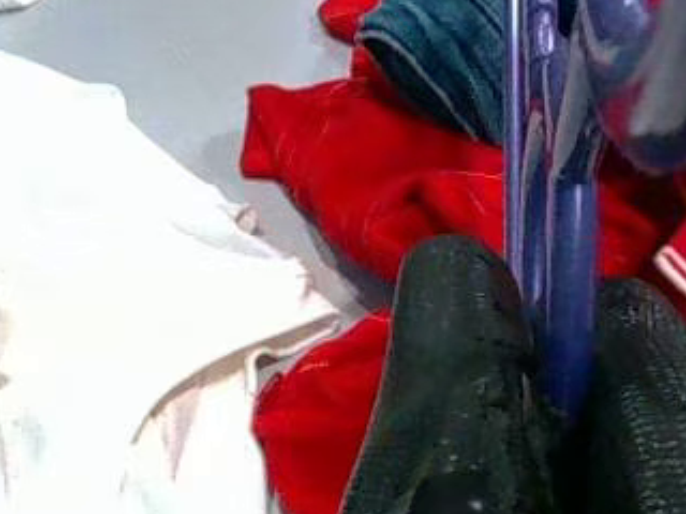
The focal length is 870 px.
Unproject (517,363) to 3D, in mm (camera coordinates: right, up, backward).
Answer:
(14, -9, -69)

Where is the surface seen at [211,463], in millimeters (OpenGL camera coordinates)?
(-32, -51, -225)

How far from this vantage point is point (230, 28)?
50.9 centimetres

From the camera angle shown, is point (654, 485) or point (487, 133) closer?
point (654, 485)

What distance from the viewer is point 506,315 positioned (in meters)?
0.074

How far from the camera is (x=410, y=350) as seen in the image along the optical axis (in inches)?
2.86

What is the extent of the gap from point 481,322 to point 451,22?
0.685 feet

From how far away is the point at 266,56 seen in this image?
1.541 feet

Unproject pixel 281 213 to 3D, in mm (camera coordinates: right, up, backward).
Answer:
(-22, 17, -334)

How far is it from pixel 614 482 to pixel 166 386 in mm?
183

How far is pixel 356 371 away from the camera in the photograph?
0.713 ft

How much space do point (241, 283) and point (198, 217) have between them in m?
0.056

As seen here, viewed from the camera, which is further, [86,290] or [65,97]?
[65,97]

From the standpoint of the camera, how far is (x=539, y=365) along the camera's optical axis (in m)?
0.073

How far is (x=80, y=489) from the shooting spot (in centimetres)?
20.9

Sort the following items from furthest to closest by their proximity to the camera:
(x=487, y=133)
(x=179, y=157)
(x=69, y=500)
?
(x=179, y=157) → (x=487, y=133) → (x=69, y=500)

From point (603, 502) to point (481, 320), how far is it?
0.018 meters

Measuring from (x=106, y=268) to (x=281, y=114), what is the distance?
10.4cm

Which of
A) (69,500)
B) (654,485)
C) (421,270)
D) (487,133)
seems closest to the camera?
(654,485)

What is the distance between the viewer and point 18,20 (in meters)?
0.520

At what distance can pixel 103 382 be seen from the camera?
236 millimetres

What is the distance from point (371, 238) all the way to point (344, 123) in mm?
70
